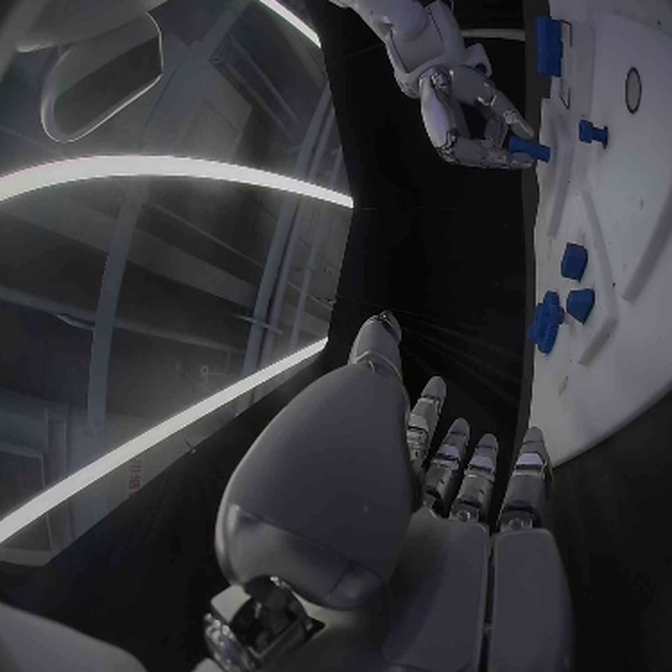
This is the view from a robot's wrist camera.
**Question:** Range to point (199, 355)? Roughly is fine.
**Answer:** Point (199, 355) is at a depth of 2.2 metres.

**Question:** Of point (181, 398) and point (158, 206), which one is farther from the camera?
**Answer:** Given point (158, 206) and point (181, 398), the farther one from the lens is point (181, 398).

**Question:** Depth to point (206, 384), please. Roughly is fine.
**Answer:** The depth of point (206, 384) is 2.3 metres.

